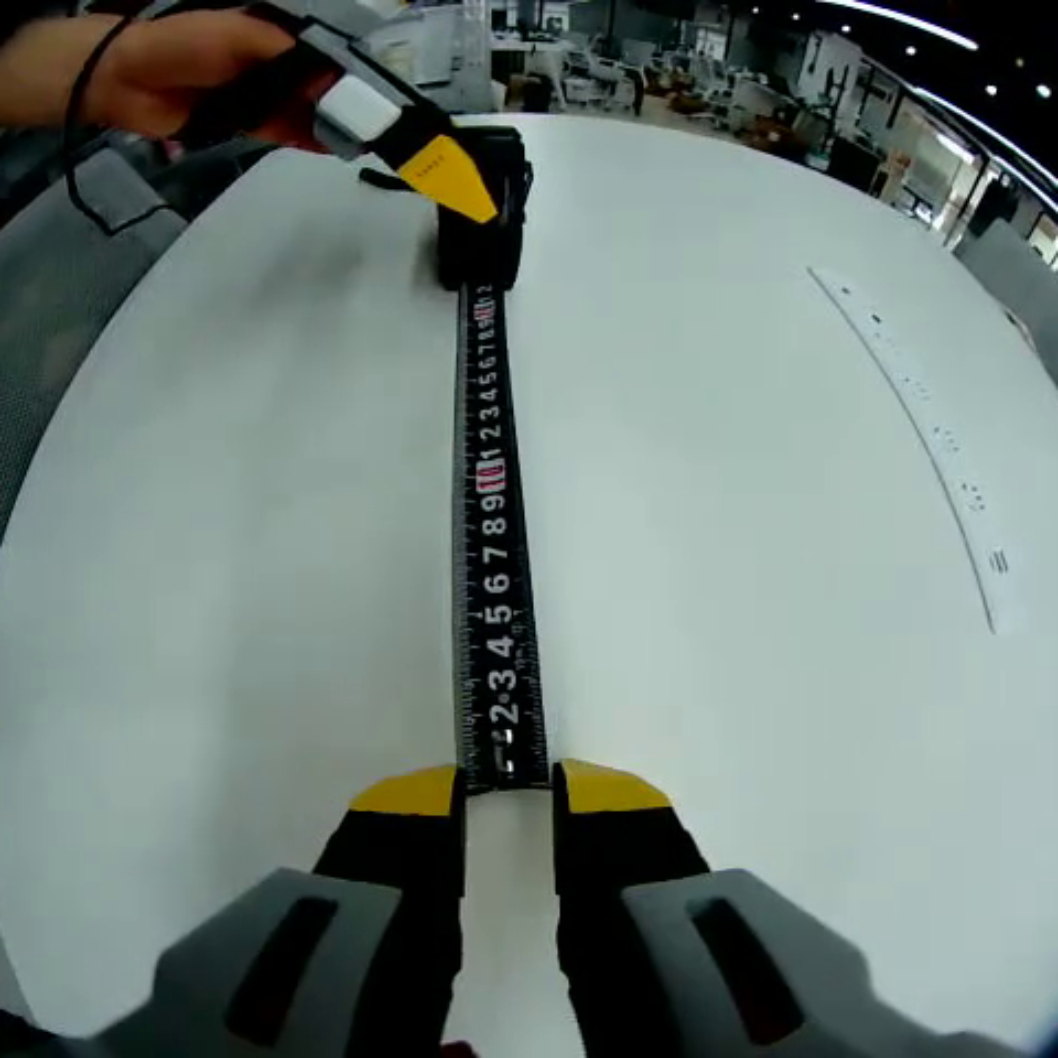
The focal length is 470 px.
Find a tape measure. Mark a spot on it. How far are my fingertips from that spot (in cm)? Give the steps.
Where the fingertips would meet: pixel (530, 758), depth ≈ 12.5 cm
Tape measure: pixel (494, 622), depth ≈ 13.3 cm
Ahead = object depth - fingertip depth = 13.3 - 12.5 = 0.8 cm
Right of the fingertips ≈ -1.0 cm
Down from the fingertips ≈ -3.9 cm
Distance = √(ahead² + right² + down²) = √(0.8² + (-1.0)² + (-3.9)²) = 4.1 cm
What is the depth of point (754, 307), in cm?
23.6
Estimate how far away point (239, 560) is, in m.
0.157
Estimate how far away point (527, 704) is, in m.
0.120
